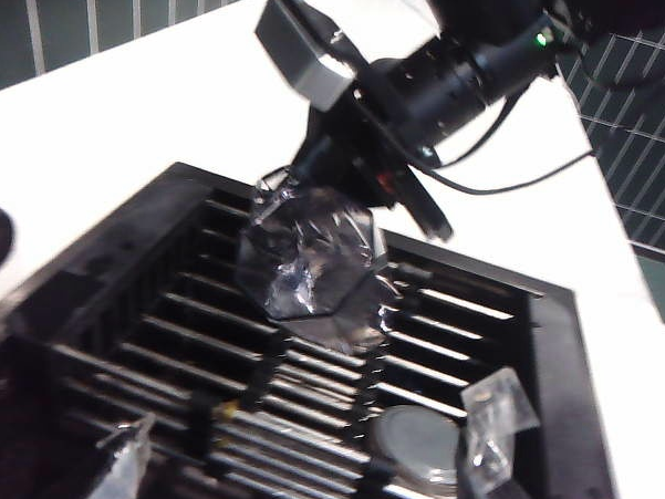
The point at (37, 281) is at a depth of 33.4 centimetres.
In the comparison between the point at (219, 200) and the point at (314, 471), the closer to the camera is the point at (314, 471).
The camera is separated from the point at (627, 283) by 49.5 centimetres.
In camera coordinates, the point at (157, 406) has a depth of 31.1 centimetres.
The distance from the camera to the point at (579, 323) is 41.4 centimetres.
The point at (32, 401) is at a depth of 32.7 centimetres.
